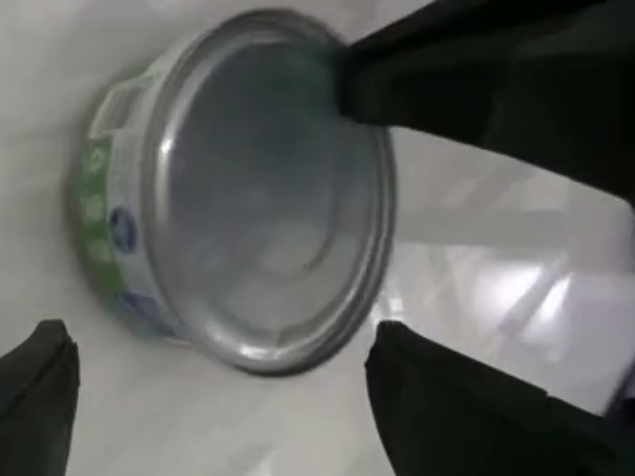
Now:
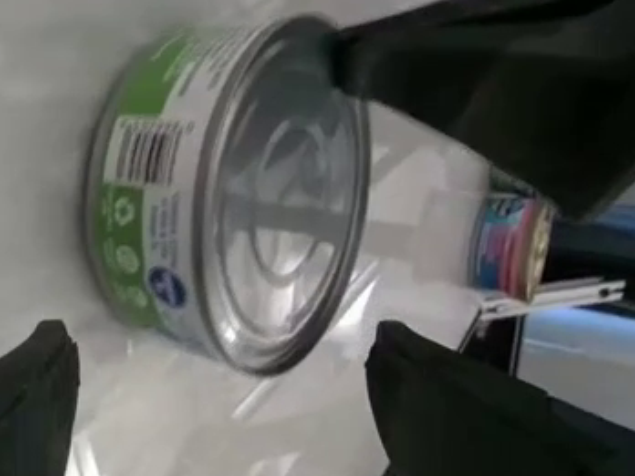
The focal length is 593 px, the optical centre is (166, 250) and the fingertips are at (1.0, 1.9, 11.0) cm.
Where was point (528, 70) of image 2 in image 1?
[555, 68]
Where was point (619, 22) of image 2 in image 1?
out of view
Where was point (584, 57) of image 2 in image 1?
[606, 49]
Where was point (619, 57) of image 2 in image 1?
out of view
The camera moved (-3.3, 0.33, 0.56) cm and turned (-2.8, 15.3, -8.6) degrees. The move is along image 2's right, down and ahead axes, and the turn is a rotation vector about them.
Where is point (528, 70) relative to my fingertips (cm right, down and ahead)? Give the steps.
Match in image 1: (555, 68)
Lens distortion: small
Without the rotation = (555, 68) rotated by (2.8, -15.3, 8.6) degrees = (383, 104)
Disparity in x = 383 − 528 = -145 px
Pixels from centre = 383 − 166 = 217 px
Depth = (focal length × move right − pixels from centre × move ahead) / disparity = (593 × (-3.3) − 217 × 0.56) / (-145) = (-1956.9 − 121.52) / (-145) = -2078.42 / (-145) = 14.3 cm
Right of the camera = (x − centre x) × depth / focal length = (528 − 166) × 14.3 / 593 = 8.7 cm
Down from the camera = (y − centre y) × depth / focal length = (70 − 250) × 14.3 / 593 = -4.3 cm
Offset = (right, down, depth) − fingertips = (8.7, -4.3, 14.3) − (1.0, 1.9, 11.0) = (7.7, -6.2, 3.3) cm
Between the fingers? no
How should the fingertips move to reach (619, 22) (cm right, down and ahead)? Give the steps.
Match in image 1: out of view, so can't triangulate
Estimated depth ≈ 13.7 cm
Right of the camera = (x − centre x) × depth / focal length = (619 − 166) × 13.7 / 593 = 10.5 cm
Down from the camera = (y − centre y) × depth / focal length = (22 − 250) × 13.7 / 593 = -5.3 cm
Offset = (right, down, depth) − fingertips = (10.5, -5.3, 13.7) − (1.0, 1.9, 11.0) = (9.5, -7.2, 2.7) cm
Between the fingers? no
